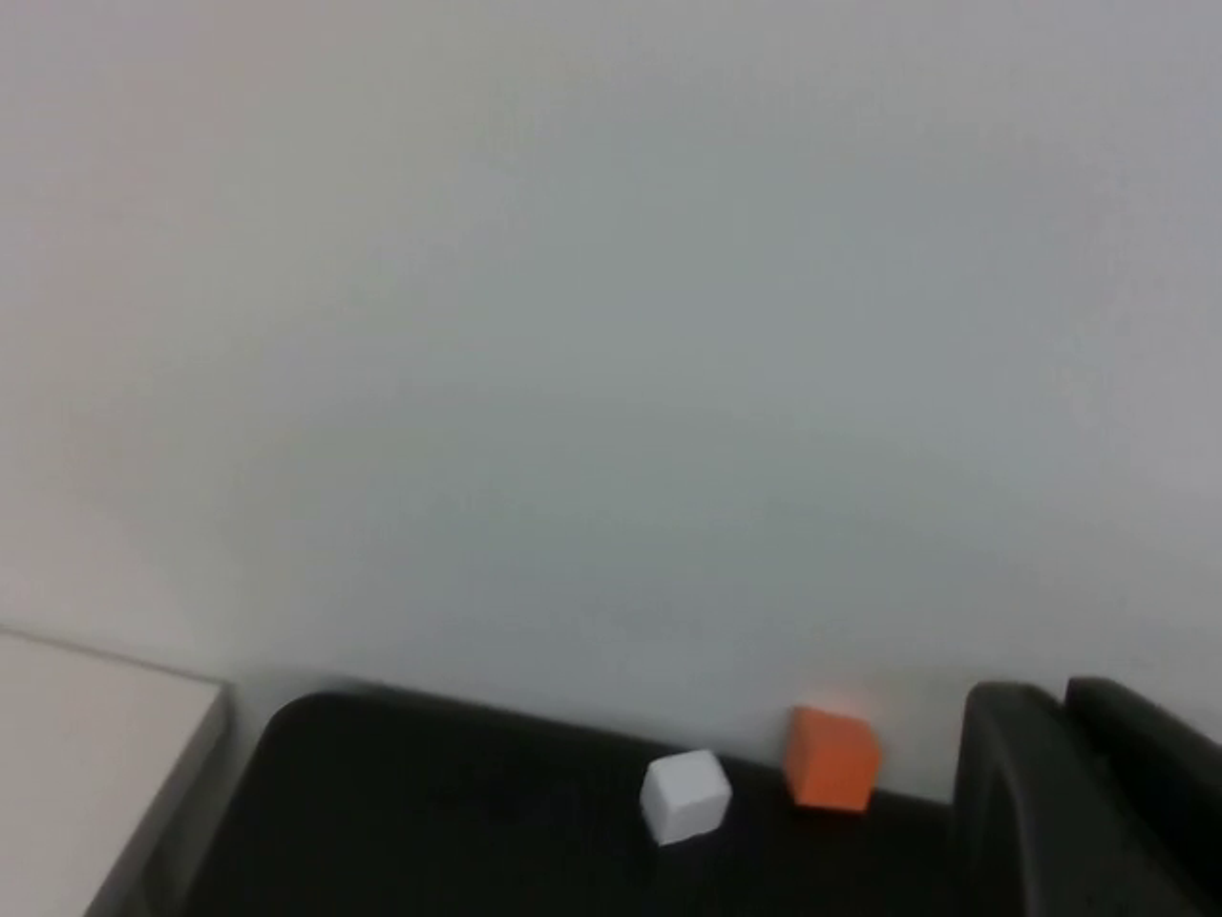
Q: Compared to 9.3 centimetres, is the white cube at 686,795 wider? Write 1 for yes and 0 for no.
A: 0
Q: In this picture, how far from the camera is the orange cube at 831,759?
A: 60 centimetres
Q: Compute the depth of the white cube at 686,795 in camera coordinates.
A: 57 centimetres
